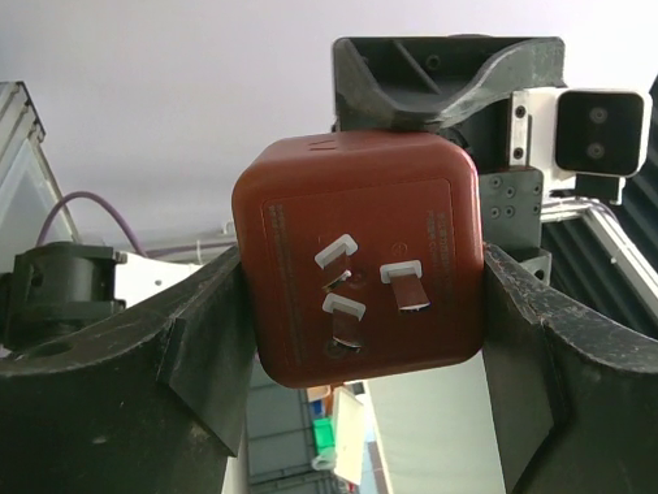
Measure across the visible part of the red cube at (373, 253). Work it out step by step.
Real size ≈ 5.7 cm
Edge pixels: (244, 271), (481, 239)
Apparent size = sqrt((481 - 244)^2 + (271 - 239)^2) = 239 px
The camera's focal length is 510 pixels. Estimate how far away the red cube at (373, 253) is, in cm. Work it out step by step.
Depth = focal length * real size / apparent size = 510 * 5.7 / 239 = 12.2 cm
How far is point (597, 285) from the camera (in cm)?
329.5
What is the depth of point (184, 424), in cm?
8.8
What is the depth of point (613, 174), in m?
0.26
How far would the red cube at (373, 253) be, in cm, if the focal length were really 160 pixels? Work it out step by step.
Depth = focal length * real size / apparent size = 160 * 5.7 / 239 = 3.8 cm
